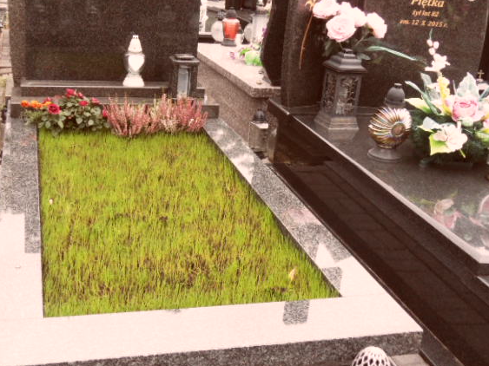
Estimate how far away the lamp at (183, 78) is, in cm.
327.7
